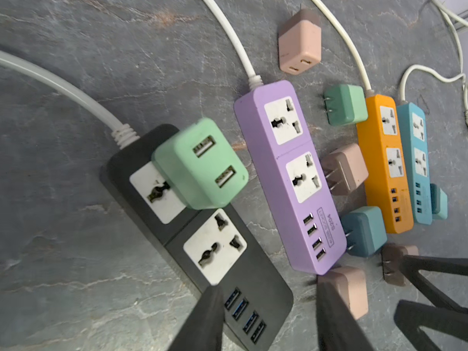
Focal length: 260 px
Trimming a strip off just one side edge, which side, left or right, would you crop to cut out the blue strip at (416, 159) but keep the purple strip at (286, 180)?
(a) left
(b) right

(b) right

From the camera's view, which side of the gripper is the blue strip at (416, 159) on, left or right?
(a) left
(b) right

(b) right

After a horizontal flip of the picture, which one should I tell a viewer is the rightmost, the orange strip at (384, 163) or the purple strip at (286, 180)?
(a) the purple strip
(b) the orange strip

(a) the purple strip

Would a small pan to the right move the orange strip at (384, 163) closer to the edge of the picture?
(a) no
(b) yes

(a) no

